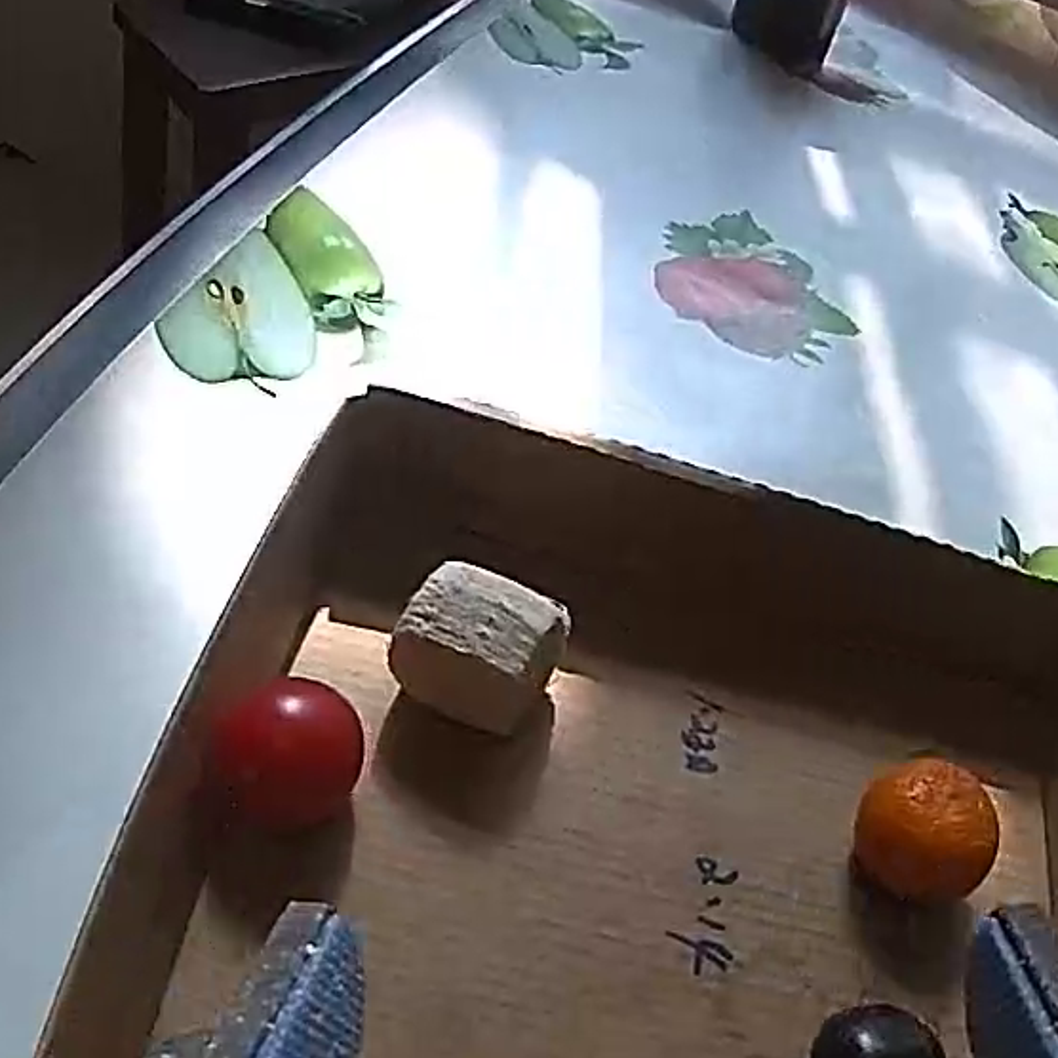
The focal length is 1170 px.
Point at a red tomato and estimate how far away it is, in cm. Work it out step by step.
Pixel: (286, 754)
Endpoints: (257, 690), (321, 819)
Apparent size = √((321 - 257)² + (819 - 690)²) = 144 px
True size ≈ 2.8 cm
Distance from the camera = focal length · true size / apparent size = 1170 · 2.8 / 144 = 22.8 cm
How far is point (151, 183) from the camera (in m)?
1.113
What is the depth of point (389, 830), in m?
0.237
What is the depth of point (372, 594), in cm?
27.7
